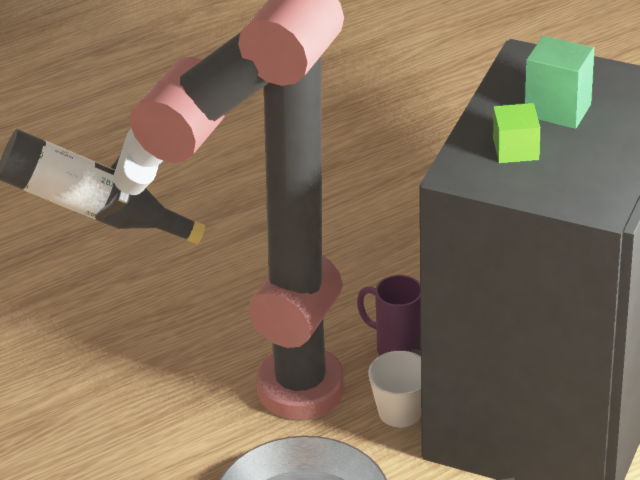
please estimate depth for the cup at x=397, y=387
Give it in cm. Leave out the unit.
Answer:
306
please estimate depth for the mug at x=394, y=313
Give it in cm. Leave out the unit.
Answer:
306
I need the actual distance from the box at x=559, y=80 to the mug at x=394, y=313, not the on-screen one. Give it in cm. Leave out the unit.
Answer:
51
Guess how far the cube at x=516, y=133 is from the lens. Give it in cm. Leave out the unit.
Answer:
267
